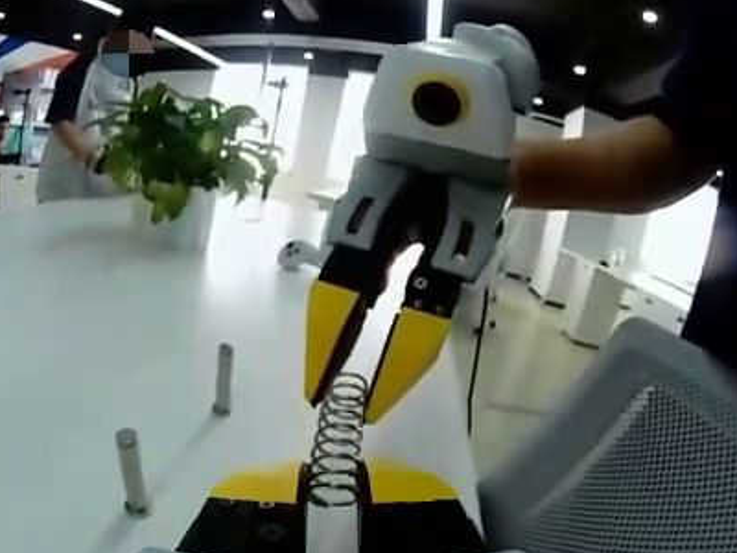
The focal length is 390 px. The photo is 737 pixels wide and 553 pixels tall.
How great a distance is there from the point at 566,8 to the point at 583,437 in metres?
3.959

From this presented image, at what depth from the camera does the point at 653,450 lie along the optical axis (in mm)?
163

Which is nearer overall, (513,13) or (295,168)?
(513,13)

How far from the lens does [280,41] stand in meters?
4.518

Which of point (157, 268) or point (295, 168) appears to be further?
point (295, 168)

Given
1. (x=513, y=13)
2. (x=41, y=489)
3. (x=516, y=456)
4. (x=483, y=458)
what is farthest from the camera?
(x=513, y=13)

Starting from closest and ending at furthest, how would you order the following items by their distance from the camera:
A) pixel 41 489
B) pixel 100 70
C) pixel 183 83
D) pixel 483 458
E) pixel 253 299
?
pixel 41 489 → pixel 253 299 → pixel 100 70 → pixel 483 458 → pixel 183 83

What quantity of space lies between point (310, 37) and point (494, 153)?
519.0 cm

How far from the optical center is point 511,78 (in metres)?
0.164

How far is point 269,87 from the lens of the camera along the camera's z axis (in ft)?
6.958

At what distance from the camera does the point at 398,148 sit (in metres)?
0.187

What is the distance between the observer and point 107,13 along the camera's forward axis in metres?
3.370

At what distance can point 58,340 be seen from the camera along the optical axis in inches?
11.34

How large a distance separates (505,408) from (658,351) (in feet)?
6.713

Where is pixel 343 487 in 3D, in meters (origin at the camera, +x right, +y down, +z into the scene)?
(-0.006, 0.061, 0.101)

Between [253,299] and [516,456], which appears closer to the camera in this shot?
[516,456]

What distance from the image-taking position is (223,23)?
13.631 feet

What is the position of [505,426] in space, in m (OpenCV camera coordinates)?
(0.728, 0.778, 1.849)

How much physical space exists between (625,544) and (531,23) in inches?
171.56

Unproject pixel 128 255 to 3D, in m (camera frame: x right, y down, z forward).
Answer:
(-0.421, -0.039, 0.593)

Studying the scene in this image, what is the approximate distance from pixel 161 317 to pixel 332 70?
17.193 ft

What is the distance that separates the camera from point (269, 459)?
0.781ft

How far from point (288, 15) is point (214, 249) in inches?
185.98
